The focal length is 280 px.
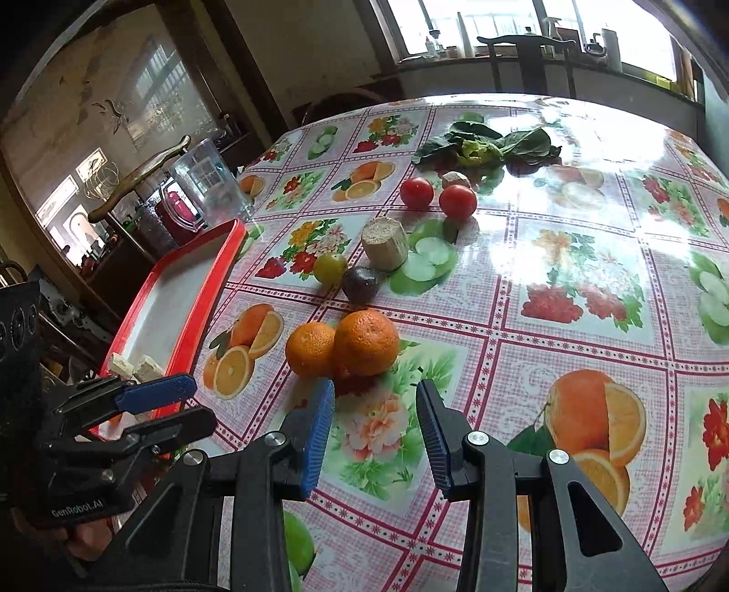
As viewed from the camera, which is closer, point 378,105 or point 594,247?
point 594,247

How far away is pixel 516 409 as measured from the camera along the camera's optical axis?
123mm

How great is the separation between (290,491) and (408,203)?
0.798ft

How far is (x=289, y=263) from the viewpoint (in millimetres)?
266

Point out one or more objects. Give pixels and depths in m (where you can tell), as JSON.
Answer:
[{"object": "clear plastic jug", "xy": [207, 182]}, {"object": "red-rimmed white tray", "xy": [201, 314], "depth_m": 0.235}, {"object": "beige cut chunk", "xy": [385, 244], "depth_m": 0.195}, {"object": "dark purple fruit", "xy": [361, 283], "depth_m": 0.186}, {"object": "green fruit", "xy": [329, 267], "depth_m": 0.208}]

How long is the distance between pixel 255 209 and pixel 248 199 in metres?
0.023

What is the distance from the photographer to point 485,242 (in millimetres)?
199

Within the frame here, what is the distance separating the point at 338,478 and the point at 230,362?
13.5 cm

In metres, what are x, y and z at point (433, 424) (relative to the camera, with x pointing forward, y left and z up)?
(0.089, -0.021, -0.038)

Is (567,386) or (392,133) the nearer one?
(567,386)

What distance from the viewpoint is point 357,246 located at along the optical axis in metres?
0.245

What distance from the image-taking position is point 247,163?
1328 millimetres

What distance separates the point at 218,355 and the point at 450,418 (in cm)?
20.6

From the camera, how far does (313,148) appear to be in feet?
1.382

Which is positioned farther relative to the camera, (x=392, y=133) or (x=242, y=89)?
(x=242, y=89)

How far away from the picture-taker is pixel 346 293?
19.8 cm

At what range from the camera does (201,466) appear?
6.1 cm

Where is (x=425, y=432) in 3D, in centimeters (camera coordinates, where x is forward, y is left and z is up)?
(9.5, -2.0, -4.3)
